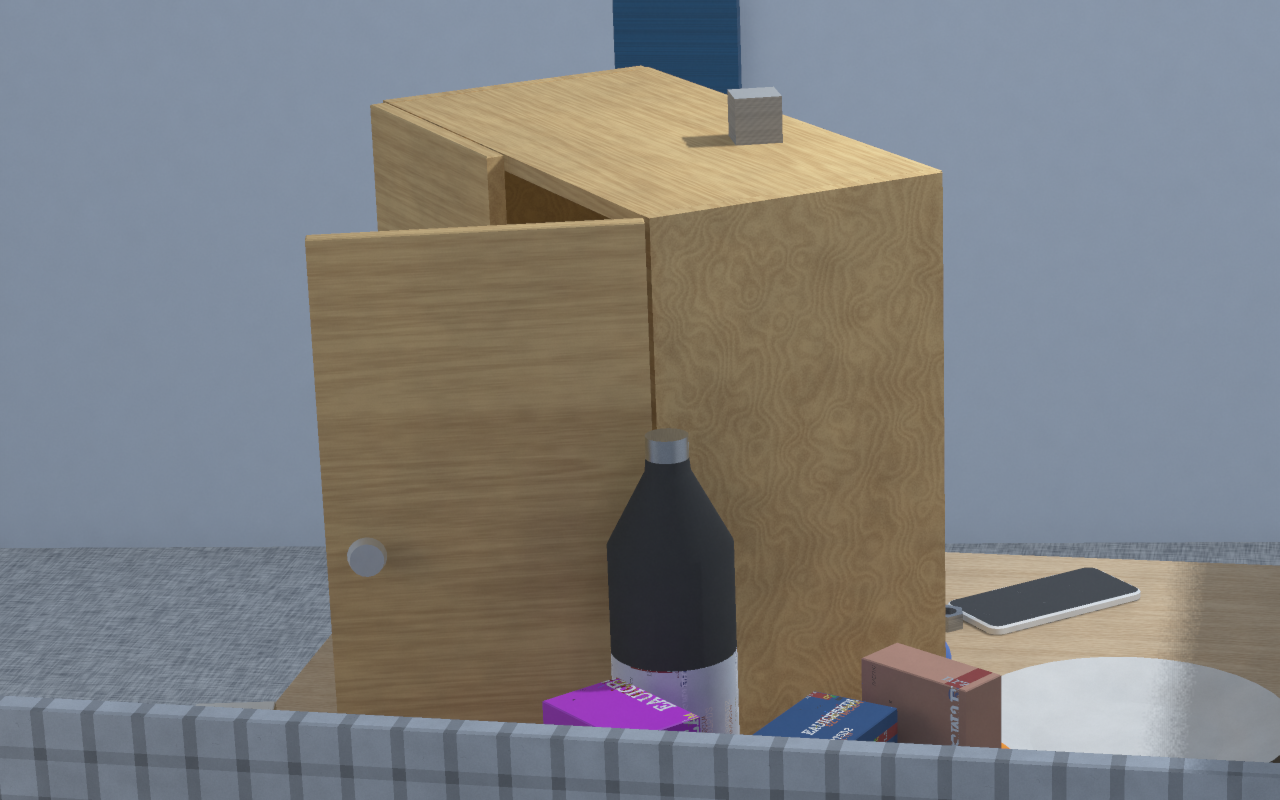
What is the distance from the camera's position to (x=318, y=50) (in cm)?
511.1

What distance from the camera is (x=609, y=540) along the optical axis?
2.167 m

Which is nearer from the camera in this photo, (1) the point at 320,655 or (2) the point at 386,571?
(2) the point at 386,571

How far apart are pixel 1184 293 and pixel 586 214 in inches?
103.01

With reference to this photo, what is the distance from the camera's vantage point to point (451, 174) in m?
2.429

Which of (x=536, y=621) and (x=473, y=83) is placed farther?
(x=473, y=83)

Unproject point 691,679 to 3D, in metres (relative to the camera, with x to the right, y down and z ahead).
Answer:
(0.035, 0.191, 2.153)

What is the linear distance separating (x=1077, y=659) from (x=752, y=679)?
0.333 m

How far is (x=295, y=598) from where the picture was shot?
513.6cm

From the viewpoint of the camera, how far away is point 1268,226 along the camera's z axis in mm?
5070

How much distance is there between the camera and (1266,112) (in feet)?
16.454

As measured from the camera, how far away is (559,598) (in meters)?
2.229

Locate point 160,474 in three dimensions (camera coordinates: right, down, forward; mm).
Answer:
(-817, 127, 5356)

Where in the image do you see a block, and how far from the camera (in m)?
[755,116], 2.364 m

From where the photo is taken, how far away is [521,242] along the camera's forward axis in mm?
2151

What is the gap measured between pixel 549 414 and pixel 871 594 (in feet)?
0.993

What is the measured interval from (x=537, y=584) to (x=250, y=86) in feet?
9.963

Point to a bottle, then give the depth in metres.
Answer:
[675, 590], 2.133 metres
